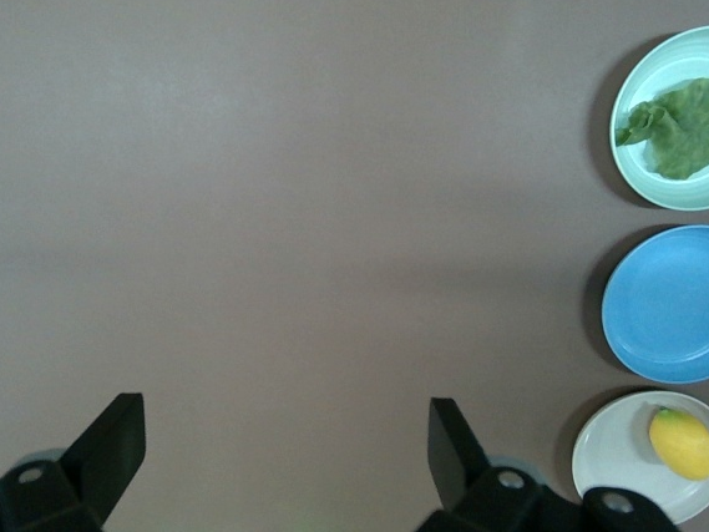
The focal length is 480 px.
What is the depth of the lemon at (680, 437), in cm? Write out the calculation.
Real span ≈ 7.1 cm
Edge pixels: (680, 411), (680, 475)
Apparent span = 475 − 411 = 64 px
Distance = focal length × real span / apparent span = 480 × 7.1 / 64 = 53.2 cm
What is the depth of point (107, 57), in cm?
55.7
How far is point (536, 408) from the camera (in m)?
0.627
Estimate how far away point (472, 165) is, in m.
0.569
